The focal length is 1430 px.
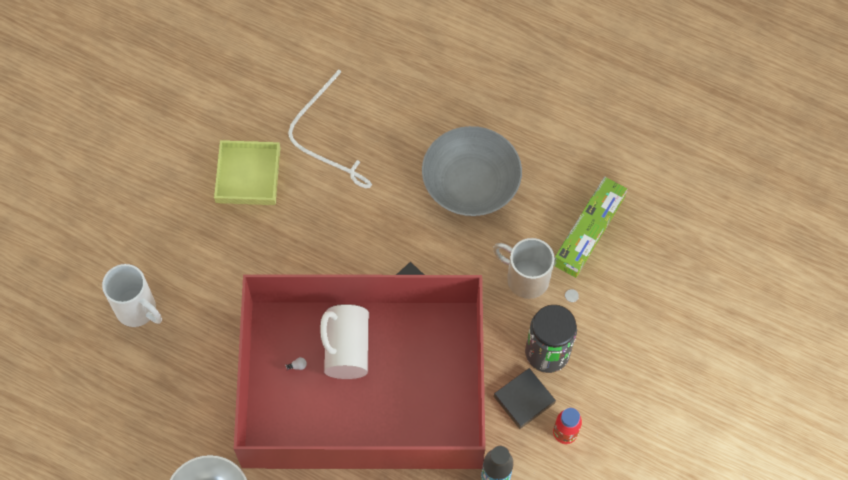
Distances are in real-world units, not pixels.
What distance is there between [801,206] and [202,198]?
1081mm

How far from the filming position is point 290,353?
2465mm

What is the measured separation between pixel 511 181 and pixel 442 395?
0.415 metres

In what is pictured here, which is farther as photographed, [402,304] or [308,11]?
[308,11]

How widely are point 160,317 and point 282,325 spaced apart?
210 millimetres

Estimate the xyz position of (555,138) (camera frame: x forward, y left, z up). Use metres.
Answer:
(2.642, -0.242, 0.187)

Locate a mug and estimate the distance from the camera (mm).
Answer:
(527, 266), 2533 mm

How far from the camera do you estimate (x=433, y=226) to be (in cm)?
256.8

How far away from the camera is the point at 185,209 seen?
8.456 ft

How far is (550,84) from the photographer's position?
2688mm

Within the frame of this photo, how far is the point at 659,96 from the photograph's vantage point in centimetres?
267.9

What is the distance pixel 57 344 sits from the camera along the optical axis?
8.109 feet

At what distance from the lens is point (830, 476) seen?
238.8 centimetres

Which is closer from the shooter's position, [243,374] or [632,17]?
[243,374]

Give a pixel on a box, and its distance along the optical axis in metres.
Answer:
[590,227], 2.526 metres

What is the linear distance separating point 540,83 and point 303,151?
463mm

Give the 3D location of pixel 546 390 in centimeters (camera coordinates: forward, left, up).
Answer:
(242.3, -20.7, -25.4)

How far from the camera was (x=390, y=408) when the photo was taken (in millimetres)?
2427

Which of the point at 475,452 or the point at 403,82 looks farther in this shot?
the point at 403,82
